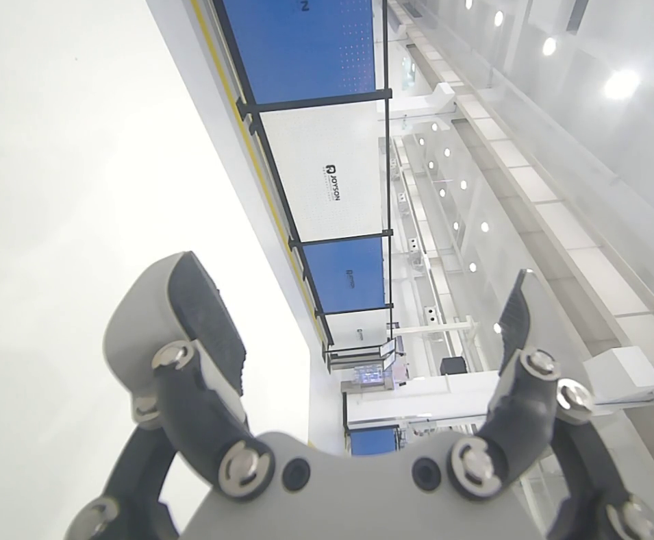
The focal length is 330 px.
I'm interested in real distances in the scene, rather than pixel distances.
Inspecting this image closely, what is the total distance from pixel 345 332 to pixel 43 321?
3.770 meters

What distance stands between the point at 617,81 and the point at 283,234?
4.202 m

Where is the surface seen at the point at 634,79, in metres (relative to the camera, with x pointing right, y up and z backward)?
(3.375, 2.108, -2.873)

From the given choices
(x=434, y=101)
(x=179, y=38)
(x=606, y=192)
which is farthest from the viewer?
(x=434, y=101)

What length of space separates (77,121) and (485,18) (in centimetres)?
743.3

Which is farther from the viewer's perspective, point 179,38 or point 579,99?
point 579,99

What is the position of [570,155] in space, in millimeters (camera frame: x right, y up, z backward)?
(3381, 1590, -3833)

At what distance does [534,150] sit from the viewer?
174.61 inches

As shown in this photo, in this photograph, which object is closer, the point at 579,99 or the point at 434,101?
the point at 579,99

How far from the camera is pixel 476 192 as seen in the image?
5657 millimetres

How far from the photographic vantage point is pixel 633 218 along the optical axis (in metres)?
3.084

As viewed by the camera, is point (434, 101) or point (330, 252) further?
point (434, 101)

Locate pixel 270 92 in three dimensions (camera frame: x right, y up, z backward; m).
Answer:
(-0.384, 1.229, -2.126)

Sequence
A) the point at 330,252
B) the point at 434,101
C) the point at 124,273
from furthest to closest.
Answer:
1. the point at 434,101
2. the point at 330,252
3. the point at 124,273

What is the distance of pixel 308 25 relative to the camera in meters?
1.833

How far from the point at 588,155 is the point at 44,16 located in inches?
199.37

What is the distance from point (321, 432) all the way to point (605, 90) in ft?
17.020

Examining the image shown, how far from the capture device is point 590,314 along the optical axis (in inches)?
137.16

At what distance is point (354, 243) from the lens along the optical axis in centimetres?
276.3

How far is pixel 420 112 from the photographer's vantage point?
581.6cm

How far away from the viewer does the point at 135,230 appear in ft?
0.996

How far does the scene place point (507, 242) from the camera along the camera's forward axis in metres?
4.993

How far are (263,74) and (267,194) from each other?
813 mm
